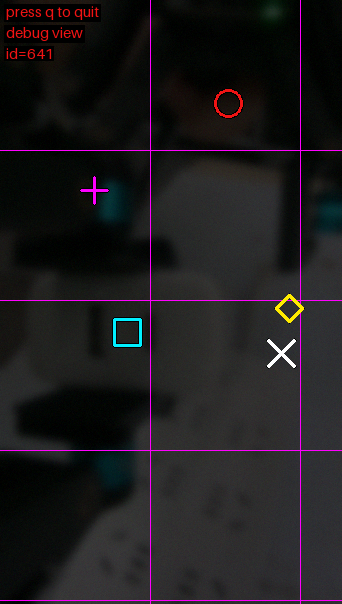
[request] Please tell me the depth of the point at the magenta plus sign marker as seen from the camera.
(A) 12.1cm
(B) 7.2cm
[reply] (B) 7.2cm
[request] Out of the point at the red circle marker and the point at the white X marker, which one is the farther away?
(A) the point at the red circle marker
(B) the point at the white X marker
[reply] (B) the point at the white X marker
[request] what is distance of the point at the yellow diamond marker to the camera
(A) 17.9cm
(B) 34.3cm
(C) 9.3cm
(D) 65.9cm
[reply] (B) 34.3cm
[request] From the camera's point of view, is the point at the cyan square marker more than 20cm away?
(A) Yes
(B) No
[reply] (B) No
